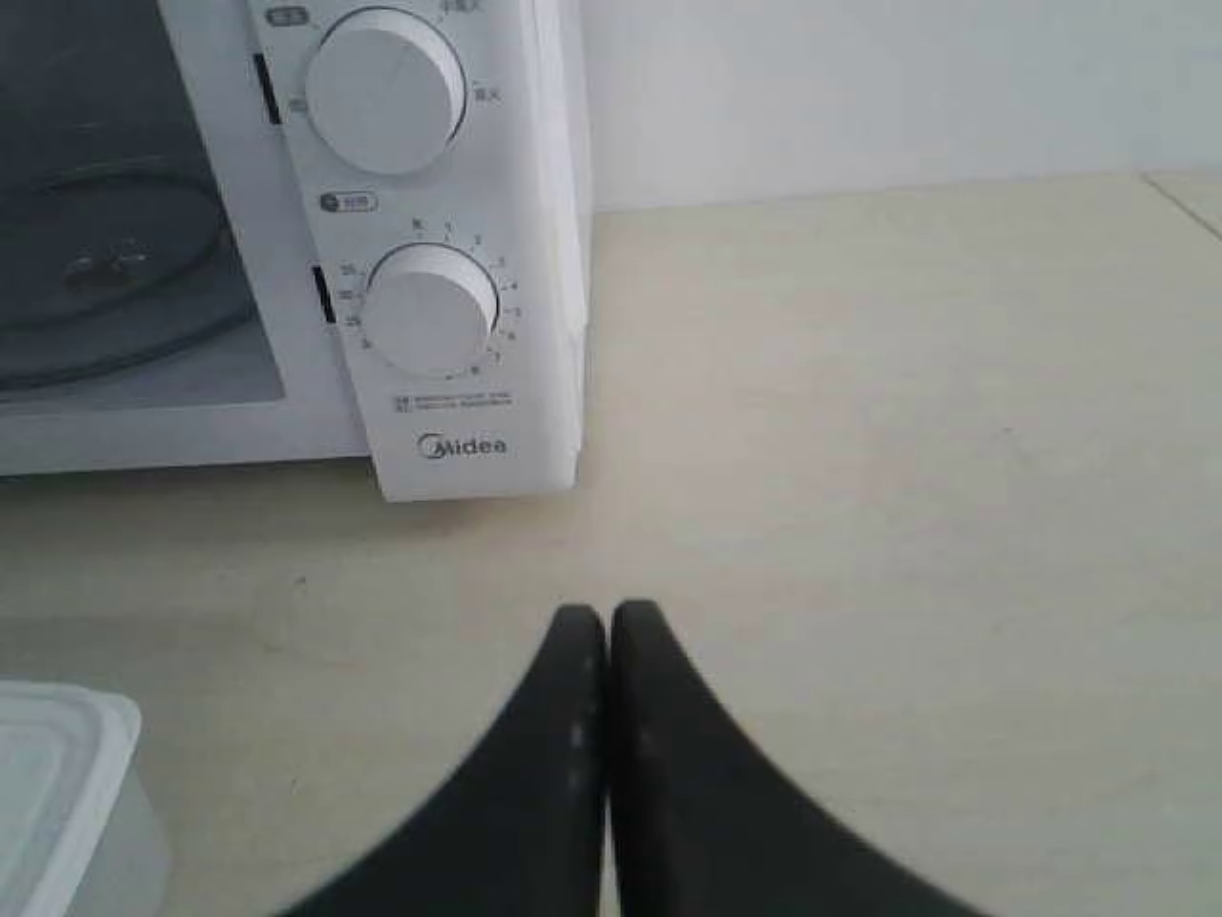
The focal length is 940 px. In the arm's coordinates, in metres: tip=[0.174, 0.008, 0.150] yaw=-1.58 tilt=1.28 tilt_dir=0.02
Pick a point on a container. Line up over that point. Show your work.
Container: pixel (58, 791)
Where the gripper would land: below the image
Error right in the image ~ -0.149 m
Error up in the image ~ 0.061 m
Image right, in the arm's axes = (cos(yaw), sin(yaw)) = (cos(-1.58), sin(-1.58)) = (-0.009, -1.000)
Image up, in the arm's axes = (-sin(yaw), cos(yaw)) = (1.000, -0.009)
Move = error right * image right + error up * image up = -0.149 * (-0.009, -1.000) + 0.061 * (1.000, -0.009) = (0.062, 0.148) m
Goal = tip + move = (0.174, 0.008) + (0.062, 0.148) = (0.236, 0.156) m
Distance to move = sqrt(0.062**2 + 0.148**2) = 0.160 m
Lined up before moving (within 0.02 m)? 0.160 >= 0.02, so no
